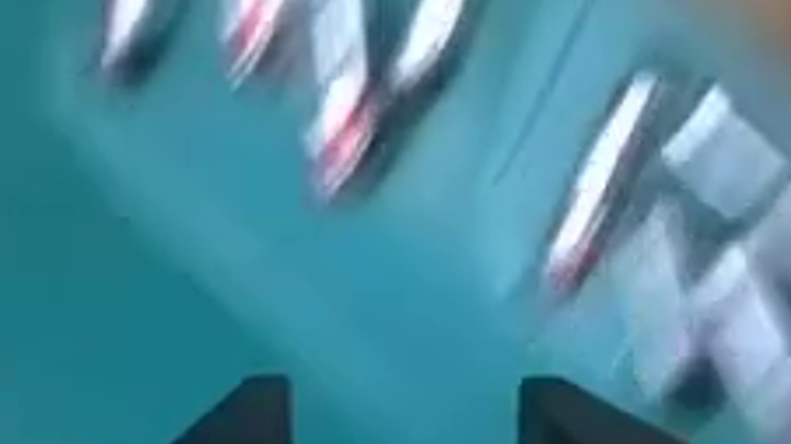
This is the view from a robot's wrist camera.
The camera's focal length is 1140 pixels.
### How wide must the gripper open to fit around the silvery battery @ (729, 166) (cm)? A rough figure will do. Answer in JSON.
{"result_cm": 2}

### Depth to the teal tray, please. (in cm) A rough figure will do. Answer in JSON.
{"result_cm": 24}

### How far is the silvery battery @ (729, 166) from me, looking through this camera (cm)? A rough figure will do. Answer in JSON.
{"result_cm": 19}

